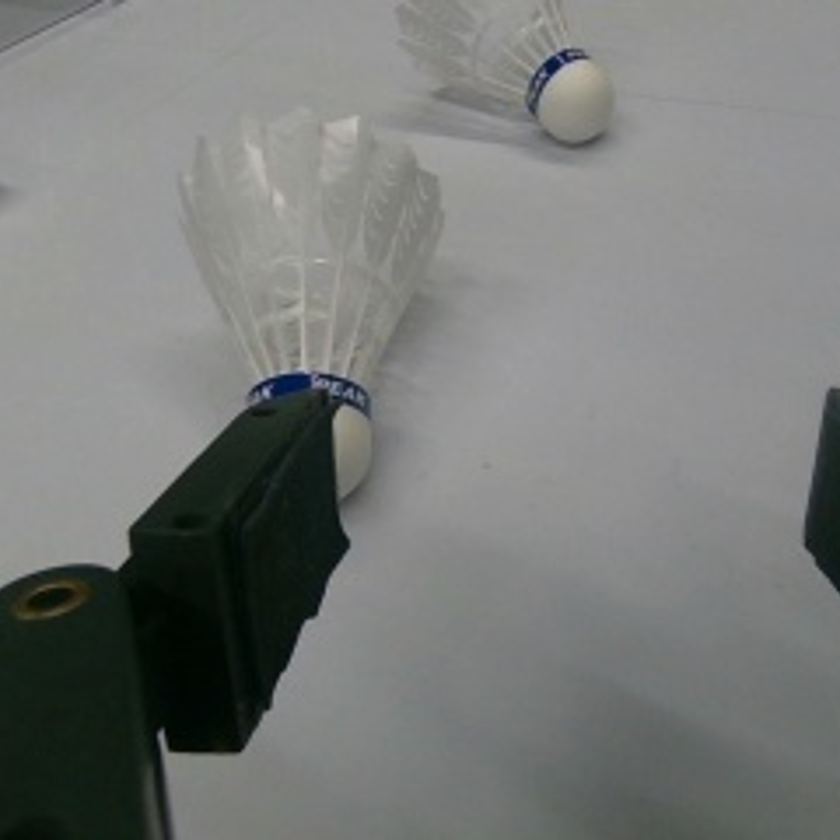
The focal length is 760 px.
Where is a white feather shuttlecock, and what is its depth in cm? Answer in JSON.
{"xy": [309, 197], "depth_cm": 16.2}
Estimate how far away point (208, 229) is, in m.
0.166
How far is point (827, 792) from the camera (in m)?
0.117
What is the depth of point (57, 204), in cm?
26.5
